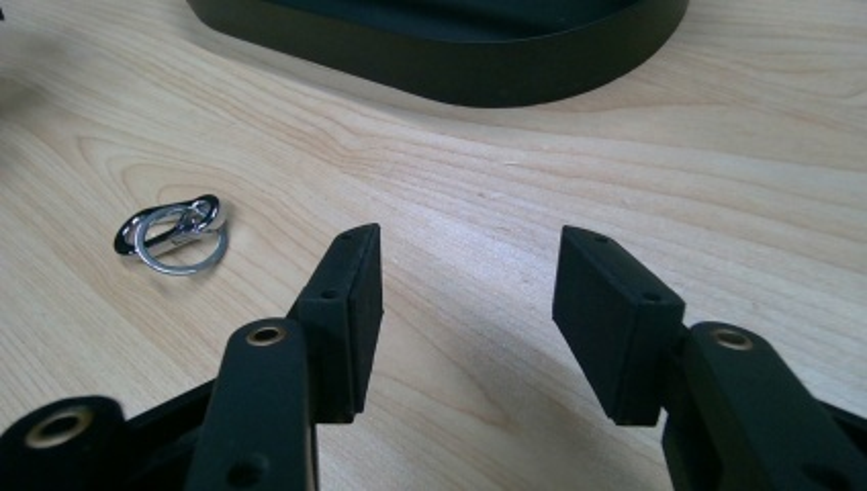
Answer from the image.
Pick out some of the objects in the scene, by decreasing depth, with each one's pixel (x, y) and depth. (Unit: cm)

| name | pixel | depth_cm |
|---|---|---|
| silver key ring | [203, 215] | 16.7 |
| black tray | [454, 52] | 15.9 |

